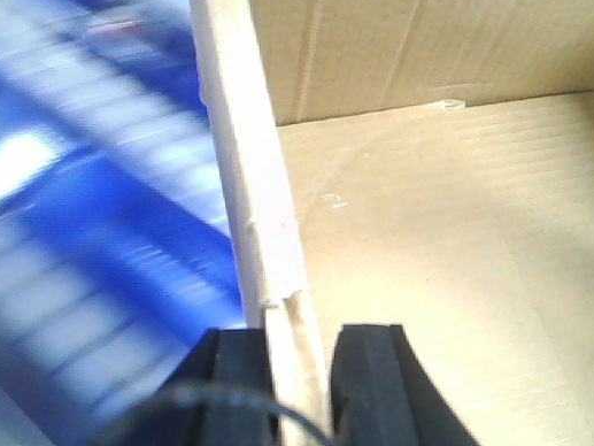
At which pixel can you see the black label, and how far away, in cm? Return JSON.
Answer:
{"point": null, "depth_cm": null}
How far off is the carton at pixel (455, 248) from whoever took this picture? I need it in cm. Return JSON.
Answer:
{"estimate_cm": 32.1}
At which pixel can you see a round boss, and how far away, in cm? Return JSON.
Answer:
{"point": null, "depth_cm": null}
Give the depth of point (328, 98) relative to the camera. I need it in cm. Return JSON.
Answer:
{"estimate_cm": 33.1}
